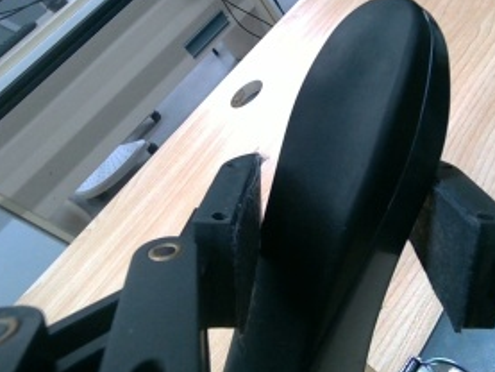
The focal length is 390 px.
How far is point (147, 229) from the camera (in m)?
0.42
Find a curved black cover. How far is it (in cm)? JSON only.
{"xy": [367, 131], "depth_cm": 8.0}
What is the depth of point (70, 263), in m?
0.46
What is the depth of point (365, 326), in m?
0.09
